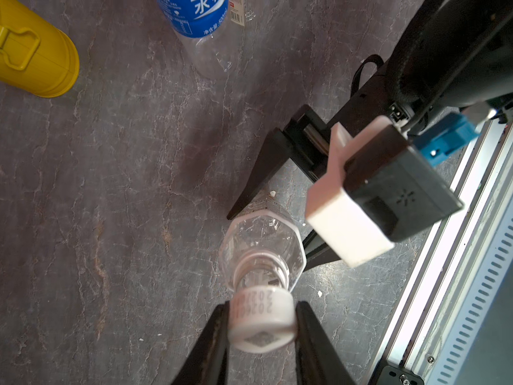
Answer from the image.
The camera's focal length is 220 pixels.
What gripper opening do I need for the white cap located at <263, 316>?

2.5 centimetres

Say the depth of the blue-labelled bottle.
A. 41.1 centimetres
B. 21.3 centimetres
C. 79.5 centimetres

B

